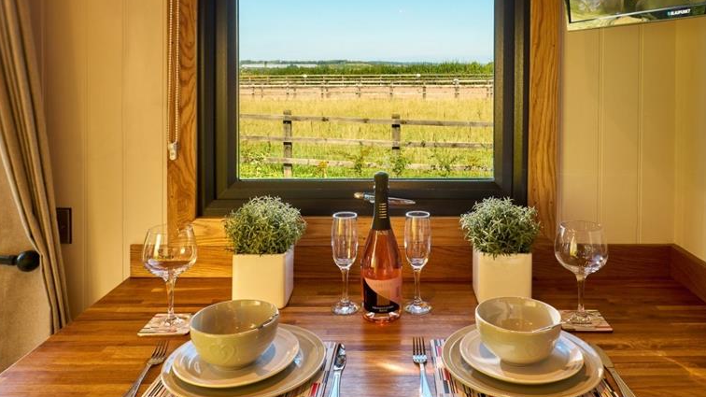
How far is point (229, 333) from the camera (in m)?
0.960
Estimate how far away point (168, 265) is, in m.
1.234
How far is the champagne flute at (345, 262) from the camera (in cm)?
130.3
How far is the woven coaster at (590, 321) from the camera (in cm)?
121.7
